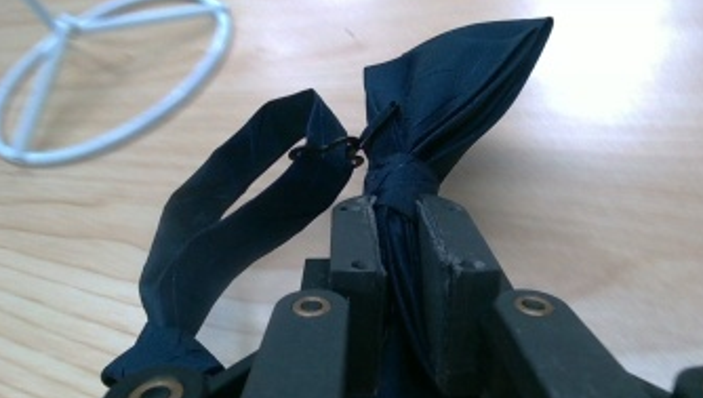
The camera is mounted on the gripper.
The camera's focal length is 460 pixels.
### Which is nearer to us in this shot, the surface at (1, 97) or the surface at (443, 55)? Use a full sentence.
Out of the surface at (1, 97) and the surface at (443, 55), closest to the camera is the surface at (443, 55).

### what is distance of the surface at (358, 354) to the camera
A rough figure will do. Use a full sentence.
The estimated depth of the surface at (358, 354) from the camera is 73mm.

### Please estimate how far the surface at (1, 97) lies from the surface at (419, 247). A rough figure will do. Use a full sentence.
The surface at (1, 97) and the surface at (419, 247) sit about 269mm from each other.

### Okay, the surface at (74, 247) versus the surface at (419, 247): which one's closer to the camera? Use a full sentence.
In the depth comparison of the surface at (74, 247) and the surface at (419, 247), the closer one is the surface at (419, 247).

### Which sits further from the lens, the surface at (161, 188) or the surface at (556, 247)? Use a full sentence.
Of the surface at (556, 247) and the surface at (161, 188), the one with the larger depth is the surface at (161, 188).

